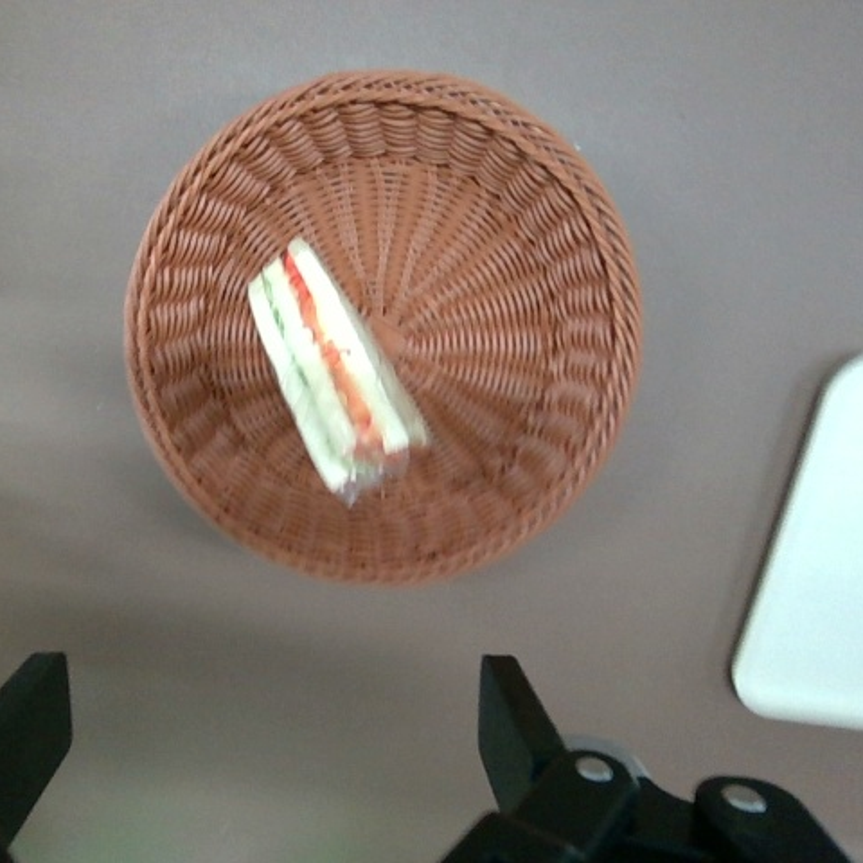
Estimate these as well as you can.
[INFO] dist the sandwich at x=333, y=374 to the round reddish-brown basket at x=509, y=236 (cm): 15.1
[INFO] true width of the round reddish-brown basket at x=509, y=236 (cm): 29.1
